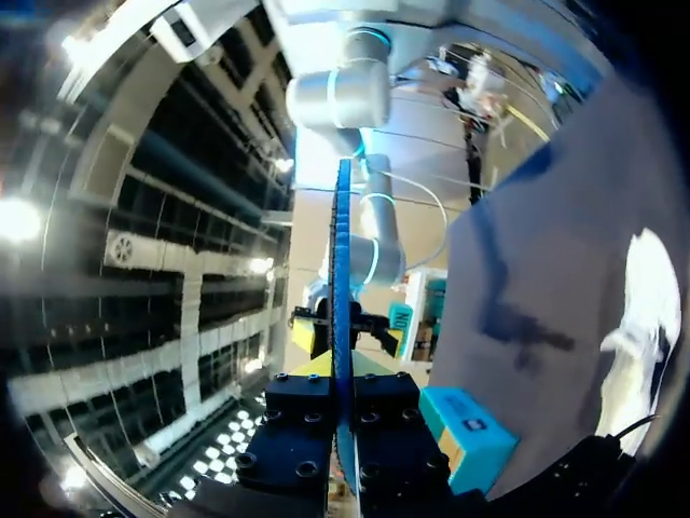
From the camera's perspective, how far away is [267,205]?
6.881 meters

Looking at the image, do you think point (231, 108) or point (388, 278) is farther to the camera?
point (231, 108)

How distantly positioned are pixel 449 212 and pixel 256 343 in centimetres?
762.6

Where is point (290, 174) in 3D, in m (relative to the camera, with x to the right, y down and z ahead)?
(-1.767, -3.044, 7.134)

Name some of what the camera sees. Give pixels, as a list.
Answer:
- thin black blue-rimmed insole (342, 292)

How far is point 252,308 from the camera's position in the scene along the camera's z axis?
7.399 meters

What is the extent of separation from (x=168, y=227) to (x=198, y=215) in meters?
0.949

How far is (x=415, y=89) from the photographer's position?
219.9 cm

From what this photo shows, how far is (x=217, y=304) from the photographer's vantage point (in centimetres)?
580.7

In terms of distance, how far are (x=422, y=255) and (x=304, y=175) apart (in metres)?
1.327

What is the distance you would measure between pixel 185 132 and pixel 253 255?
4.464 meters

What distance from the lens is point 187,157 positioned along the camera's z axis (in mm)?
3708

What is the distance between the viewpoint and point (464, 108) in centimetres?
173.4

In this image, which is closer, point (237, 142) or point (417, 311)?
point (417, 311)

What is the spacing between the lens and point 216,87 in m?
3.344

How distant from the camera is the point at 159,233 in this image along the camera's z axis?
3728 millimetres

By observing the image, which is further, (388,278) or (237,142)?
(237,142)

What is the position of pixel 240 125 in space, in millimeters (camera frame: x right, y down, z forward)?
(-2667, -3630, 4724)
